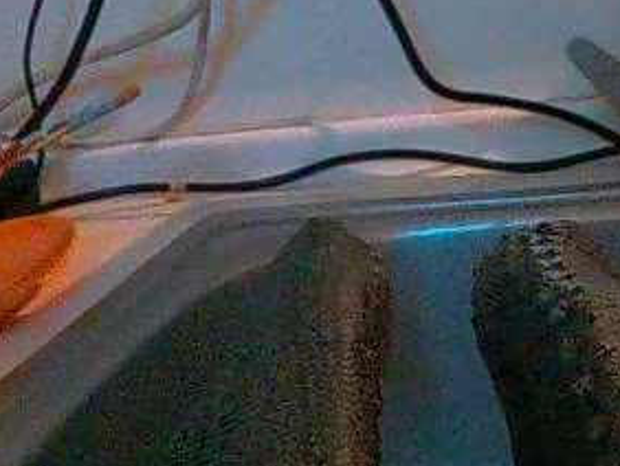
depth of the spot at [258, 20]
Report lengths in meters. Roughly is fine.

Looks like 0.53 m.

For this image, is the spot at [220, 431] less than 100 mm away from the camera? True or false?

true

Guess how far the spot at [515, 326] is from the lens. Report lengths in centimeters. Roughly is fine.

About 9 cm.

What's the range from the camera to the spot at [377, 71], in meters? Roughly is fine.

0.52 m.

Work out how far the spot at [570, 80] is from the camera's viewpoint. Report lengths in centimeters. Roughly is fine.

Looks like 49 cm.

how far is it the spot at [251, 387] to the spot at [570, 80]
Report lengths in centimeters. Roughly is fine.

Straight line: 45 cm.

